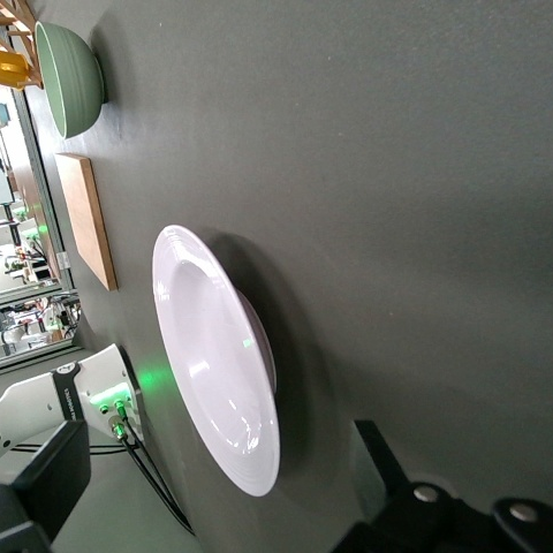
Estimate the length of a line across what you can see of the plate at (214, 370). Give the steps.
Actual span ≈ 19.7 cm
Edge pixels: (177, 224), (266, 493)
Apparent span = √((266 - 177)² + (493 - 224)²) = 283 px
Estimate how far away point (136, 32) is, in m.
0.395
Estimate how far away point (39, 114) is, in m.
1.154
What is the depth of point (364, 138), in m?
0.190
